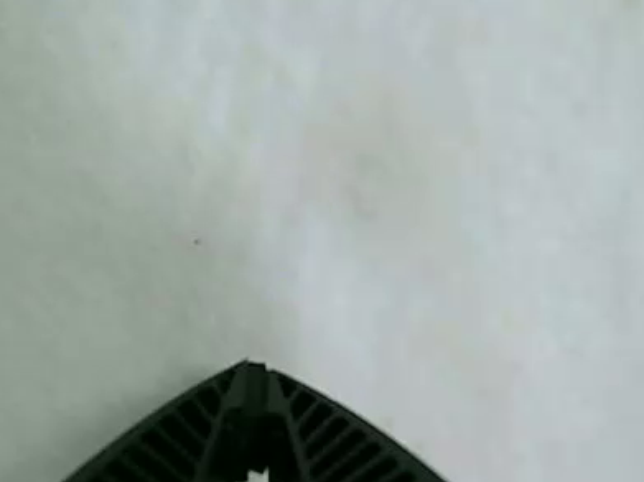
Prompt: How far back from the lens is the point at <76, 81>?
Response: Around 5.3 in.

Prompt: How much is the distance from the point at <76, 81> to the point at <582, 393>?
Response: My estimate is 4.1 in.

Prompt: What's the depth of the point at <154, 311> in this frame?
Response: Estimated at 5.3 in.

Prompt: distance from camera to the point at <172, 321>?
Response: 5.3 in from the camera.

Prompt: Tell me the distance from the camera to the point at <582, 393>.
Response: Approximately 5.1 in.

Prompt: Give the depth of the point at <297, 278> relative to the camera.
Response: Approximately 5.2 in.

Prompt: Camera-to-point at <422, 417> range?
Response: I'd estimate 5.2 in.

